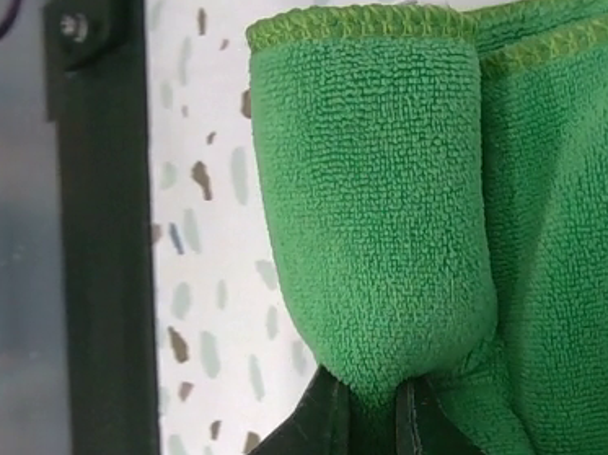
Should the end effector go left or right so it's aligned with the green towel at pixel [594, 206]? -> Right
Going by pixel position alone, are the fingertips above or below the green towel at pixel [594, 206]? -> Below
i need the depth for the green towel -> 122 millimeters
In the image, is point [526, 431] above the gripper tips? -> No
